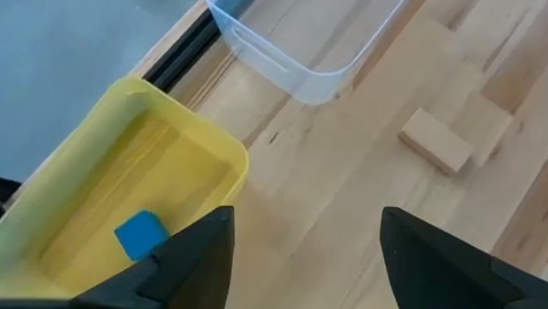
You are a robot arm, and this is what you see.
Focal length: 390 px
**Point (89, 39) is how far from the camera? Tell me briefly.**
About 1.33 m.

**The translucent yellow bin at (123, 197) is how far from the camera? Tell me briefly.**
About 0.34 m.

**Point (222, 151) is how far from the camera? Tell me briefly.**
About 0.33 m.

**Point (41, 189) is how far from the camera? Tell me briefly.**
About 0.29 m.

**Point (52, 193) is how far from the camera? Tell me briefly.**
About 0.30 m.

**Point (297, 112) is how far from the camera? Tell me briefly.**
About 0.36 m.

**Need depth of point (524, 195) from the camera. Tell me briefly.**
Its depth is about 0.34 m.

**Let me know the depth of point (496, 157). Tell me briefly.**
It's roughly 0.35 m from the lens.

